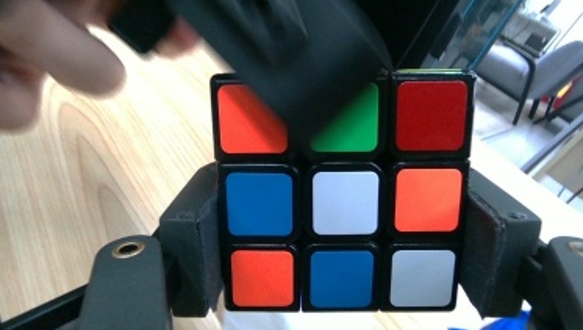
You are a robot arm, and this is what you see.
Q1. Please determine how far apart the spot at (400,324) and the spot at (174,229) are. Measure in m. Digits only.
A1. 0.184

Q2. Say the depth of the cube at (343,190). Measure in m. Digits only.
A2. 0.076

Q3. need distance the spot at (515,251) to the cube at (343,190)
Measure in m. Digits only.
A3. 0.036

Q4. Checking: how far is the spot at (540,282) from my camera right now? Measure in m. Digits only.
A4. 0.061

